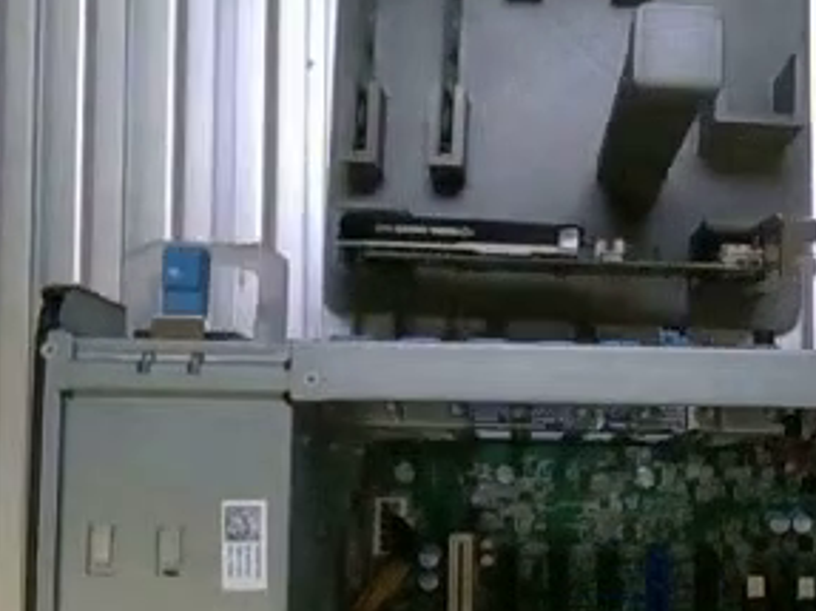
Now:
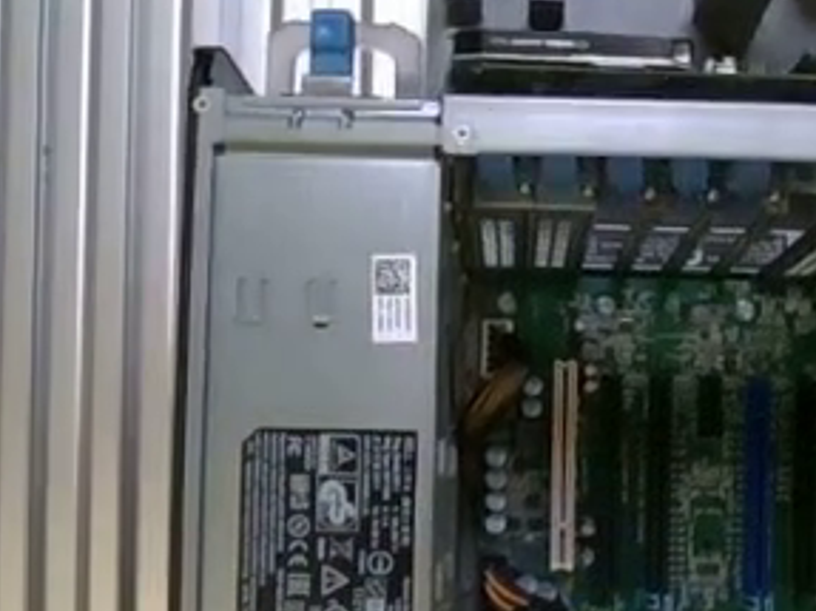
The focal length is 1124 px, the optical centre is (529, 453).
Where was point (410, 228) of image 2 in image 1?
[261, 474]
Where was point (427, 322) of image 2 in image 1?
[278, 568]
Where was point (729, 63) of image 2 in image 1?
[619, 248]
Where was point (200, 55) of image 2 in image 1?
[49, 297]
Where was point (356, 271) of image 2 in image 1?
[206, 517]
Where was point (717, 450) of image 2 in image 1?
out of view
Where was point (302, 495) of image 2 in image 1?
out of view
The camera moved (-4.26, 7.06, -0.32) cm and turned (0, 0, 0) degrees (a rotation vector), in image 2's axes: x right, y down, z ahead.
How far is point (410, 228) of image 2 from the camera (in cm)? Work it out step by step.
Match in image 1: (261, 474)
Lens distortion: small
With the camera's turn undone = (261, 474) rotated by (0, 0, 0) degrees = (261, 474)
Parallax in y = 474 - 228 = 246 px
Pixels from centre = 474 - 453 = 21 px
Depth = (focal length × move down - pixels from centre × move ahead) / parallax = (1124 × 7.06 - 21 × (-0.32)) / 246 = (7935.44 - (-6.72)) / 246 = 7942.16 / 246 = 32.3 cm
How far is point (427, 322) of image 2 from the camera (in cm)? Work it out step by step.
Match in image 1: (278, 568)
Lens distortion: small
With the camera's turn undone = (278, 568) rotated by (0, 0, 0) degrees = (278, 568)
Parallax in y = 568 - 322 = 246 px
Pixels from centre = 568 - 453 = 115 px
Depth = (focal length × move down - pixels from centre × move ahead) / parallax = (1124 × 7.06 - 115 × (-0.32)) / 246 = (7935.44 - (-36.8)) / 246 = 7972.24 / 246 = 32.4 cm
